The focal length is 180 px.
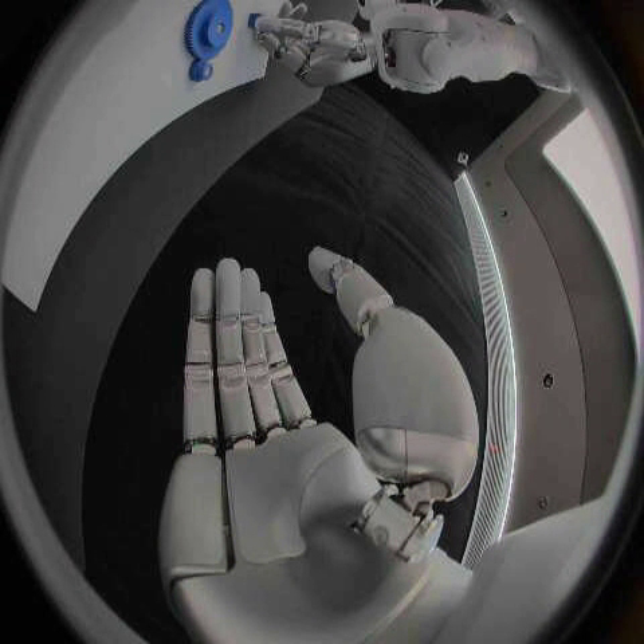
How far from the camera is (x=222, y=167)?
0.259 m

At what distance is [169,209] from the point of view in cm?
18.8

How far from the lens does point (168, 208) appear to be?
18.3 cm
